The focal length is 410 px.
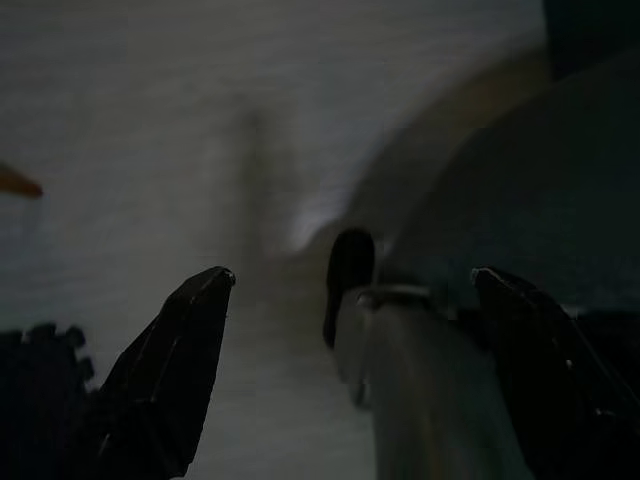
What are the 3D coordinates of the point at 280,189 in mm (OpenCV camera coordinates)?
(-71, -82, 685)

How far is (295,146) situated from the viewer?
0.684 m

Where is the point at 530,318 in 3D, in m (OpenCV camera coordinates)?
(0.044, 0.017, 0.086)

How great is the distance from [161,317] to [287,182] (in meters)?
0.612

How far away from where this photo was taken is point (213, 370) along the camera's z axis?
0.308 ft

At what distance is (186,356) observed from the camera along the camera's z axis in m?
0.081

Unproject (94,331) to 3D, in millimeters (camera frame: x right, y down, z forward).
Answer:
(-388, 158, 692)

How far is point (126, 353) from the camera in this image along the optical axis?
0.252ft

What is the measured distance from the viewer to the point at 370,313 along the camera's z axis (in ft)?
0.953

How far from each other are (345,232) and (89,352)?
480mm

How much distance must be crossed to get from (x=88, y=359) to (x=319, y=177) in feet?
1.644

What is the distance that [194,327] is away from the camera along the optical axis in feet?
0.279

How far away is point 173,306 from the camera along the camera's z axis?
8.6cm

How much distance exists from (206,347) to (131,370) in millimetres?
19

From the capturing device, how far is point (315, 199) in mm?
690

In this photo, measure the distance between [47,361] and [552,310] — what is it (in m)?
0.820

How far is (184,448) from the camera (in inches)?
3.08
